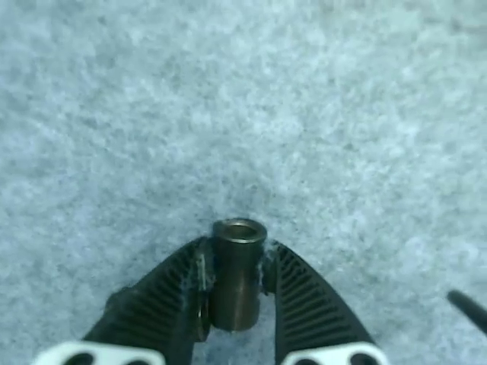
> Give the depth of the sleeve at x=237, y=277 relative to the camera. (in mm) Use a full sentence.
Seen from the camera, the sleeve at x=237, y=277 lies at a depth of 107 mm.
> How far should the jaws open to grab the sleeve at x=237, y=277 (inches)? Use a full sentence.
A gripper closing on the sleeve at x=237, y=277 needs an opening of about 0.6 in.
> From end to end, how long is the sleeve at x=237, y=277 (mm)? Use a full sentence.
The maximum extent of the sleeve at x=237, y=277 is roughly 36 mm.
